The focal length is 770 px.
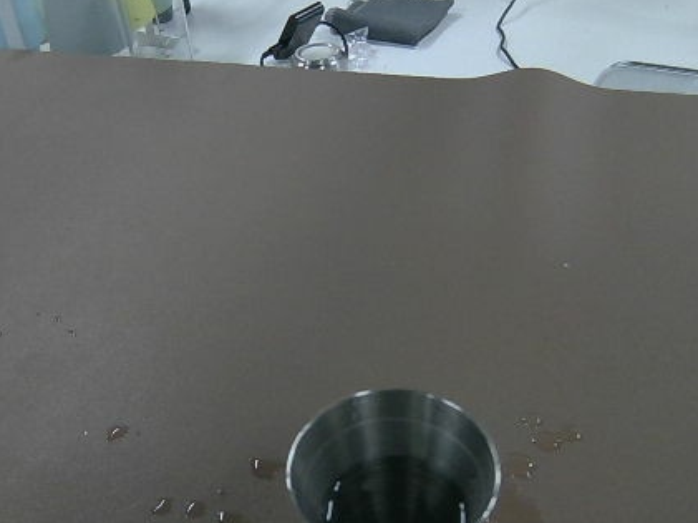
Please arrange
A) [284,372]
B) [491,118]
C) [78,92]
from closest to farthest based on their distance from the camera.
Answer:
[284,372]
[491,118]
[78,92]

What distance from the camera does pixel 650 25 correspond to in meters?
0.919

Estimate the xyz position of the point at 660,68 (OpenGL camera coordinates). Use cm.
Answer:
(29.1, 17.9, -74.9)

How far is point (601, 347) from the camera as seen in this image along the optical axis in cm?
35.9

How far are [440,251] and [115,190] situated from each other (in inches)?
8.68

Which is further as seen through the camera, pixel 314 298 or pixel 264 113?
pixel 264 113

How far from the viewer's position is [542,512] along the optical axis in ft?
0.953

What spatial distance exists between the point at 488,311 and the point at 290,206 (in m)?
0.148

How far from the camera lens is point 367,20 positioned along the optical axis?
0.940 metres

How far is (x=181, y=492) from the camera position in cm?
30.7

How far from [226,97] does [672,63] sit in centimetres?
49.6

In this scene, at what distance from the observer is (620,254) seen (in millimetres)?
413

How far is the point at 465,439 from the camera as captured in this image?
18.2 cm

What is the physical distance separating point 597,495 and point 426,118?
320 mm

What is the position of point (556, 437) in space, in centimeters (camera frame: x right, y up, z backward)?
(8.6, -7.3, -31.9)

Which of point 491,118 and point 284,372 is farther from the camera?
point 491,118

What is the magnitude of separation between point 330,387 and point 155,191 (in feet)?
0.704

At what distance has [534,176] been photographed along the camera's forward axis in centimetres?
47.9

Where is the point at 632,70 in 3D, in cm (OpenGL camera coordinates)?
(26.4, 17.7, -74.6)

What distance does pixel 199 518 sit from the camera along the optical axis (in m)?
0.296

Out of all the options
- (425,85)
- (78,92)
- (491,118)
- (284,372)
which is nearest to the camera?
(284,372)

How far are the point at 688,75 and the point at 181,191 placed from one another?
0.493 m

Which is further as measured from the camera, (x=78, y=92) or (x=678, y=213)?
(x=78, y=92)
